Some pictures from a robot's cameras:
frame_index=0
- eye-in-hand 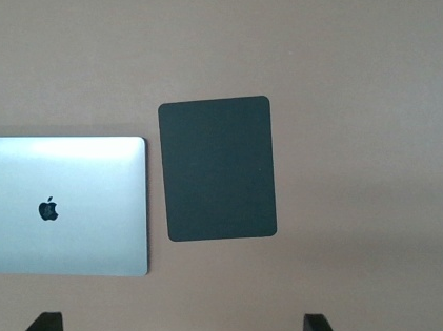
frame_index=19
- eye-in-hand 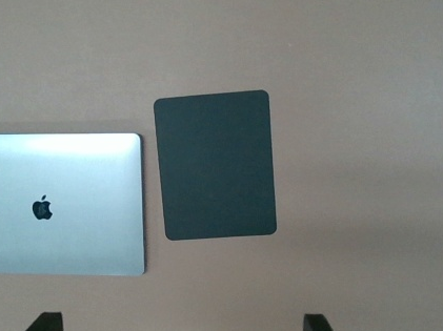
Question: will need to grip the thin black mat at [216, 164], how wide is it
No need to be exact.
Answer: 161 mm.

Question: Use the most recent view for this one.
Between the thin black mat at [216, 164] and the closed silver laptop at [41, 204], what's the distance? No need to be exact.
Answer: 266 mm.

